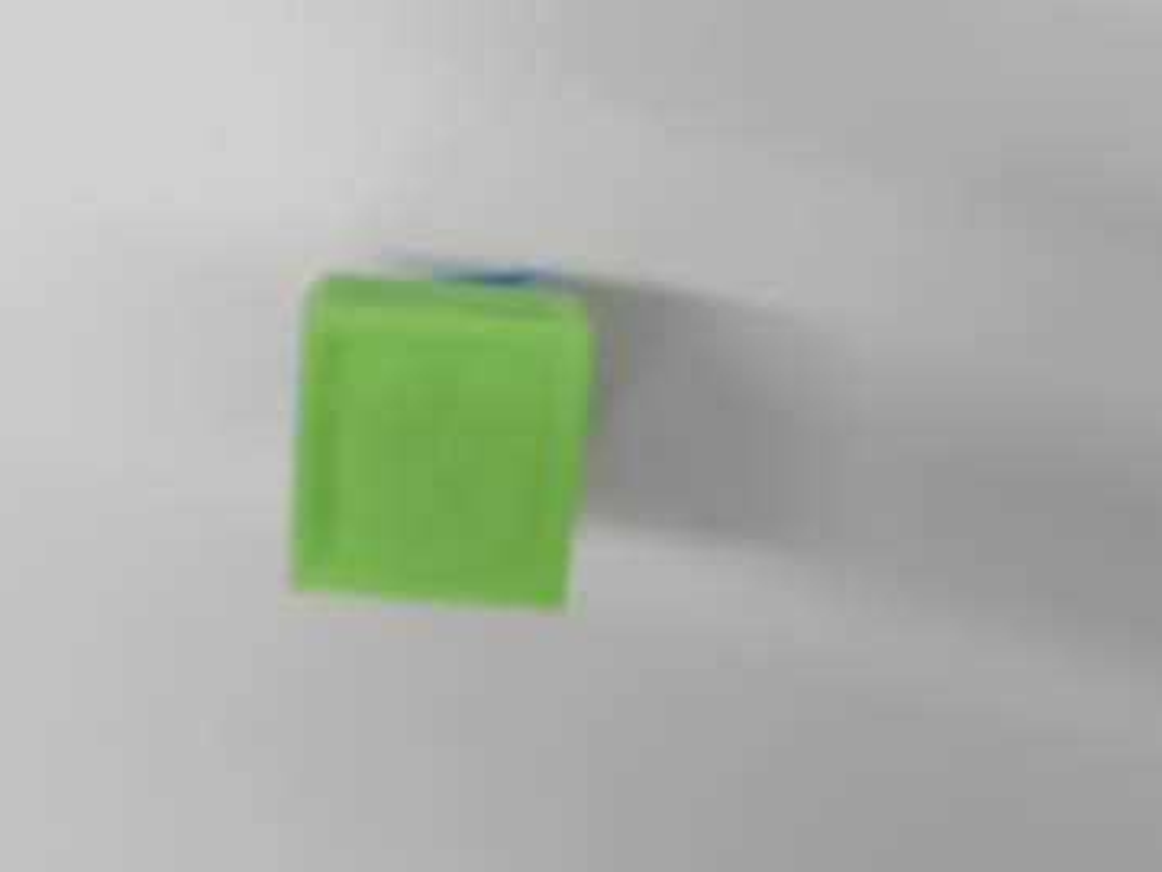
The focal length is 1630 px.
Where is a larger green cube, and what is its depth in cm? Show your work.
Pixel: (443, 421)
Endpoints: (301, 432), (581, 448)
Size in the image = √((581 - 301)² + (448 - 432)²) = 280 px
Physical size ≈ 5.2 cm
Distance from the camera = focal length · physical size / size in the image = 1630 · 5.2 / 280 = 30.3 cm
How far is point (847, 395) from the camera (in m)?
0.404
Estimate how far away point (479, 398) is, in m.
0.301
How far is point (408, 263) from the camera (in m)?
0.397
